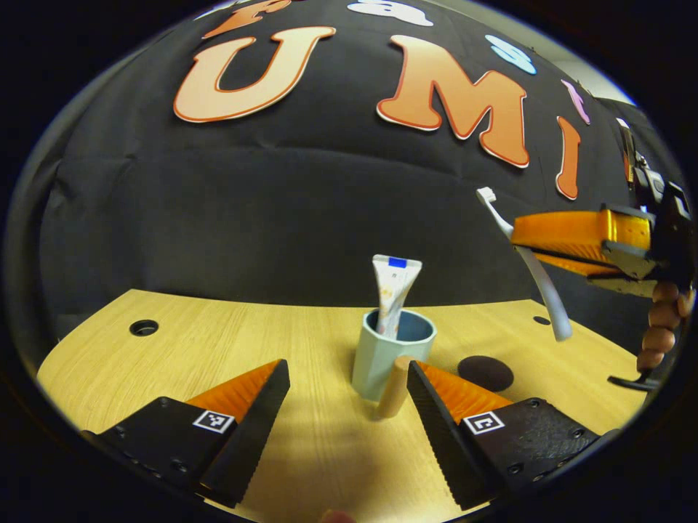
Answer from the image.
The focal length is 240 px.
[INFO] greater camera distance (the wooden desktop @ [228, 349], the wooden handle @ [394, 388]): The wooden desktop
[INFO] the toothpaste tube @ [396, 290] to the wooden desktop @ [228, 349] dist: 25.9cm
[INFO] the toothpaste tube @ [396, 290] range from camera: 22.3cm
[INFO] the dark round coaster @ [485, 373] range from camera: 27.1cm
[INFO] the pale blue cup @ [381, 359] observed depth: 20.8cm
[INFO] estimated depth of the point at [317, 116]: 32.4cm
